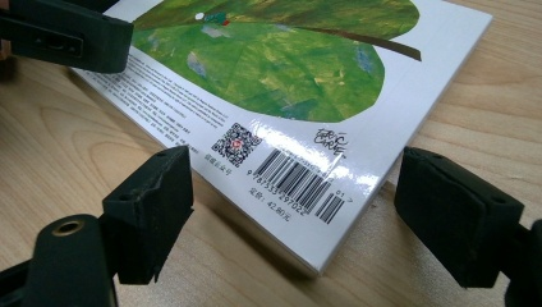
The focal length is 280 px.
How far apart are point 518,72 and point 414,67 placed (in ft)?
0.190

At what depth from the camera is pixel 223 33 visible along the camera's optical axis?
0.132 meters

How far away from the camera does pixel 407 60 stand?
0.343 ft

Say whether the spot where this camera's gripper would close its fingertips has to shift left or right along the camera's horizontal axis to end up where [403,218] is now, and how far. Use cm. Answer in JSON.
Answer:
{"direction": "right", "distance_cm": 3.6}

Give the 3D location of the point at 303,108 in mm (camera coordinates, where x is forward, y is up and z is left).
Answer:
(101, 16, -12)

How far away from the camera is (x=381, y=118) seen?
0.096 meters

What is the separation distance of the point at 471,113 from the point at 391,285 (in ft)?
0.257

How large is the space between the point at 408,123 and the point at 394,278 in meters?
0.052

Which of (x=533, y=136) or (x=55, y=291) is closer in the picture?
(x=55, y=291)

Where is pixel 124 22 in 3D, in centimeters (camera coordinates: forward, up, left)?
(12.0, 5.7, 6.4)

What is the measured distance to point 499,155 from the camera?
106 millimetres

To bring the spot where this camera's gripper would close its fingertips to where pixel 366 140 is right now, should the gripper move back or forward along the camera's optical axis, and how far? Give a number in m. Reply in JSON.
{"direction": "back", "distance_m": 0.019}

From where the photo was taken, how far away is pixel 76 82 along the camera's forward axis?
0.153 m

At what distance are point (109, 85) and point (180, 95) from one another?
0.046 metres

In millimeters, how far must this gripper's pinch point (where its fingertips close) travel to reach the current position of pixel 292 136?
20

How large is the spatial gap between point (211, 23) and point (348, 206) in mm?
110

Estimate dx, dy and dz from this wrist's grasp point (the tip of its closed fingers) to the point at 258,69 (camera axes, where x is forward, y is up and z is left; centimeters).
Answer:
(0.2, 4.1, 1.4)

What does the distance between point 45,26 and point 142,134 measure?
5.4 cm

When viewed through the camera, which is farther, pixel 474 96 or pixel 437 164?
pixel 474 96

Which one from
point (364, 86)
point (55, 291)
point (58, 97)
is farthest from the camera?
point (58, 97)

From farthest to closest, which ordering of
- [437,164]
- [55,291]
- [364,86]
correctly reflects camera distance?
[364,86]
[437,164]
[55,291]

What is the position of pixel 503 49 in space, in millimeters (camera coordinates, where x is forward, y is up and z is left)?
(128, 48, -108)

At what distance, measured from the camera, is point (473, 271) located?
63 millimetres

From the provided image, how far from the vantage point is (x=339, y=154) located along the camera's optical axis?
9.2 cm

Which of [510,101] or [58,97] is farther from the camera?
[58,97]

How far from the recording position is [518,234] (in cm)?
5.9

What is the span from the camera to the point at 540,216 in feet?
0.310
